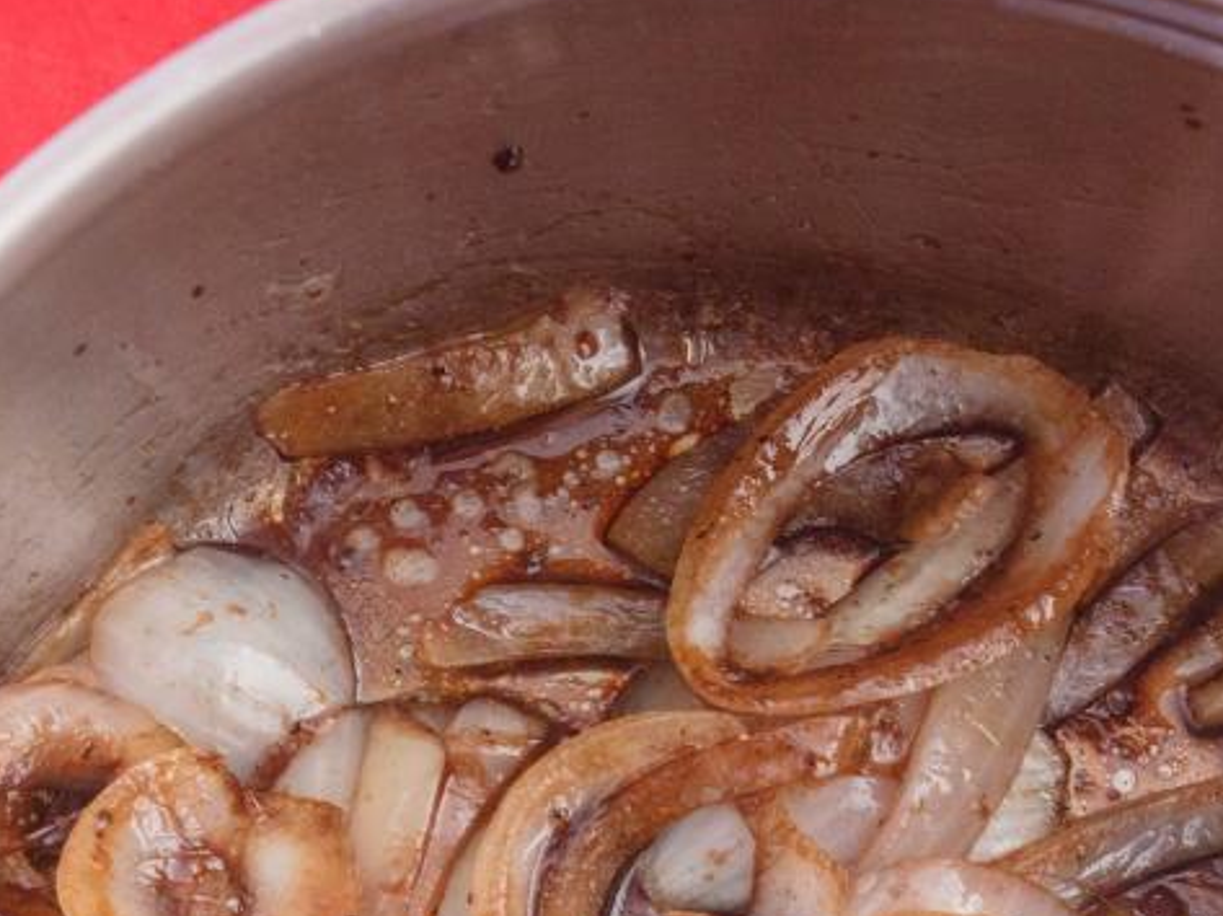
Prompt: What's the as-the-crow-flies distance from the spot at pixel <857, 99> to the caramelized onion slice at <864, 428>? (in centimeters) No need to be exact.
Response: 4

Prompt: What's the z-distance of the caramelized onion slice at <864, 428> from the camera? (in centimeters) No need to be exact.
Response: 40

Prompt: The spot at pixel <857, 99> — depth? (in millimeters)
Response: 377

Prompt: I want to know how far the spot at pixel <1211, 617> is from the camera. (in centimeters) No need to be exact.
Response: 42

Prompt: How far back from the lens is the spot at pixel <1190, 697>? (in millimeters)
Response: 414

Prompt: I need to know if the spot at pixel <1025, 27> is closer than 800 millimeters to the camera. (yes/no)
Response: Yes

